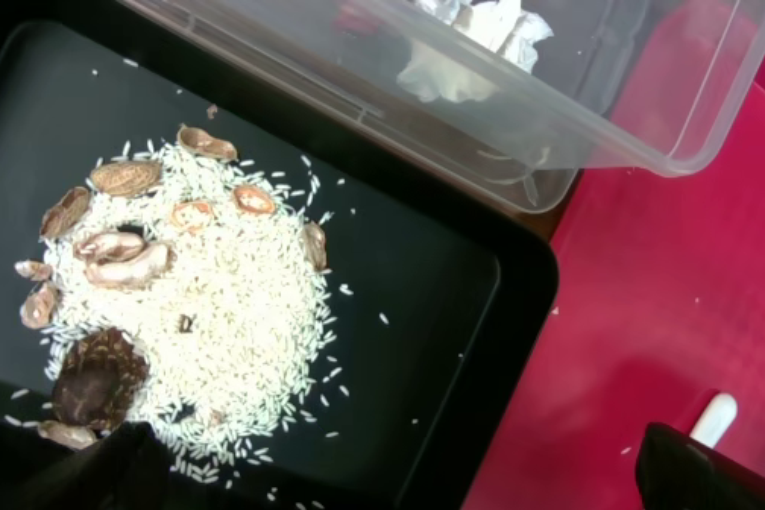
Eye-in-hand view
The red serving tray at (724, 263): how far in front of the fingers, along the direction the hand points, in centimetres?
Estimated 21.8 cm.
From the fingertips, how far forward (along the gripper axis) is the shallow black rectangular tray at (443, 267), in centimetres?
16.5 cm from the fingertips.
Must the end effector translate rightward to align with the shallow black rectangular tray at (443, 267)? (Y/N)
Y
How far do I need to slide sideways to line up with the red serving tray at (724, 263), in centimetres?
Looks like 20.9 cm right.
